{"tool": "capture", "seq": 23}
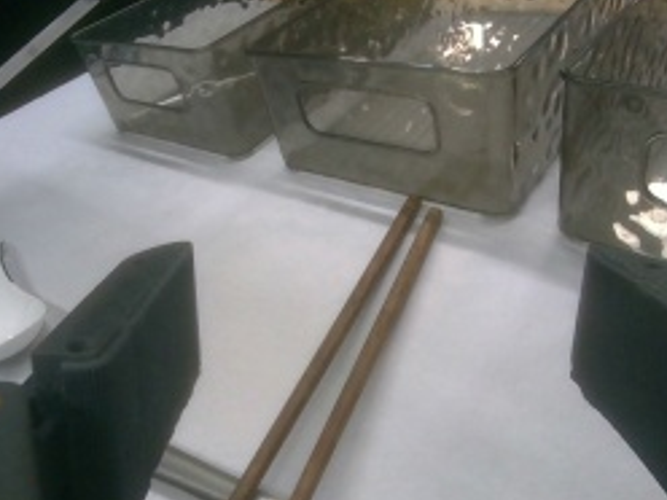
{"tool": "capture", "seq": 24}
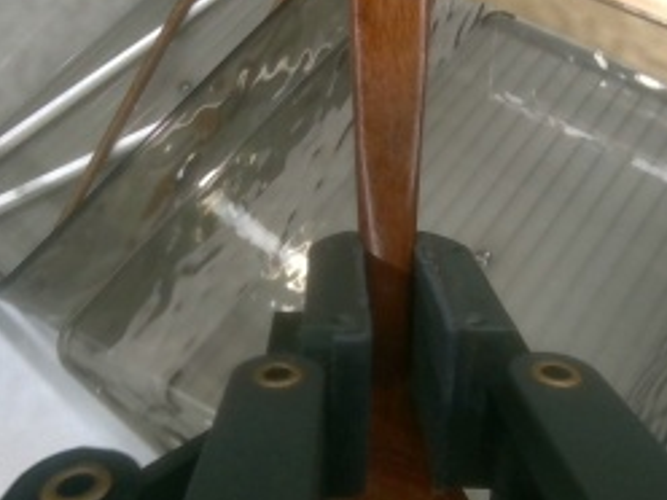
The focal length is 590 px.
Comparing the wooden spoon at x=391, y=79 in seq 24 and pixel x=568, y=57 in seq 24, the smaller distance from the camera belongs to the wooden spoon at x=391, y=79 in seq 24.
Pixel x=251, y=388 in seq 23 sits 24 cm from the camera.
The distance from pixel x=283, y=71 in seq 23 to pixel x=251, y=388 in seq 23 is 16 cm.
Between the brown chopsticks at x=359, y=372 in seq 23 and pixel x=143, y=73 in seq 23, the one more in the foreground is the brown chopsticks at x=359, y=372 in seq 23.
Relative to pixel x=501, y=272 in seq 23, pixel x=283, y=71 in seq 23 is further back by 5 cm.
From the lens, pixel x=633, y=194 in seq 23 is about 22 cm away.
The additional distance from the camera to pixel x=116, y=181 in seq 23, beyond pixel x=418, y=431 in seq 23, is 19 cm.
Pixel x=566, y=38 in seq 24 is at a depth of 29 cm.
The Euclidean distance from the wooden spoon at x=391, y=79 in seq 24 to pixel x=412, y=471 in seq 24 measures 6 cm.
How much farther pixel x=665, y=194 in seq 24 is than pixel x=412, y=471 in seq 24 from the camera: 17 cm.
